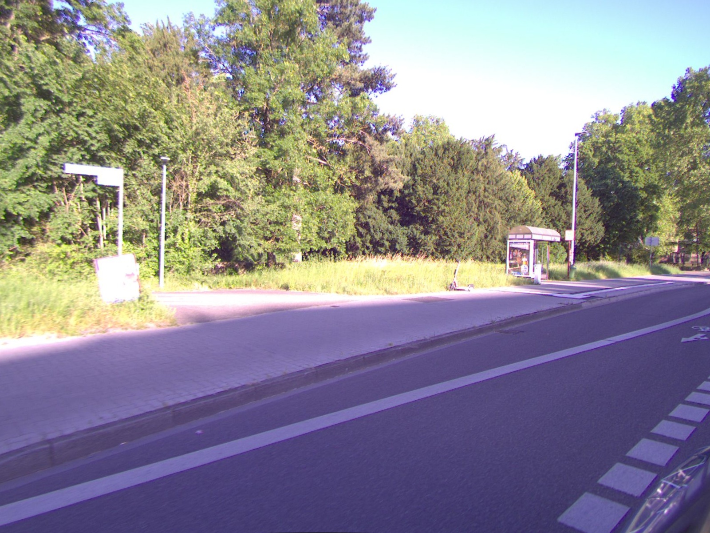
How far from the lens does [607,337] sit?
885cm

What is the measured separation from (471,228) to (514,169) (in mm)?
18728

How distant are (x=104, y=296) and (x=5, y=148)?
13.2 m

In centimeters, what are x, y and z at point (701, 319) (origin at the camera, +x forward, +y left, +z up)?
(1163, -856, -126)

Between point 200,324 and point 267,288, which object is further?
point 267,288

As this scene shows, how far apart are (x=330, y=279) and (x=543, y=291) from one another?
8.03 metres

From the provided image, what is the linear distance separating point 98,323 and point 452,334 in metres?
6.31

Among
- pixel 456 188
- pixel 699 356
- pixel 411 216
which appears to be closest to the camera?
pixel 699 356

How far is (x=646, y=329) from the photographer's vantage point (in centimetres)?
987

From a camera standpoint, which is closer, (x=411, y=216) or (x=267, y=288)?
(x=267, y=288)

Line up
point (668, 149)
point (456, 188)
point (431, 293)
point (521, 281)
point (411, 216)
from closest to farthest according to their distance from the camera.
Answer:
point (431, 293), point (521, 281), point (456, 188), point (411, 216), point (668, 149)

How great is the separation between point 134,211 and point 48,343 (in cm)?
1089

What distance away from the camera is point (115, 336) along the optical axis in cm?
662

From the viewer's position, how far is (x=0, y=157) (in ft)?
47.8

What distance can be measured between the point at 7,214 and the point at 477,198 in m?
50.8

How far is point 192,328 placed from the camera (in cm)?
757

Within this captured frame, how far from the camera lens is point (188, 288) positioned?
1506 centimetres

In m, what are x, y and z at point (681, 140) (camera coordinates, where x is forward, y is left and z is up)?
(61.27, -42.75, 15.98)

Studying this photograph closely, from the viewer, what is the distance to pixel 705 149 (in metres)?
60.3

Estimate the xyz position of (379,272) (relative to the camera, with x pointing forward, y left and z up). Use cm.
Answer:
(1715, -92, -21)

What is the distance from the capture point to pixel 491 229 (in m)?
56.1

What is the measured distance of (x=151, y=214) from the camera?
16.9m

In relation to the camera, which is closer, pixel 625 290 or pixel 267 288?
pixel 267 288
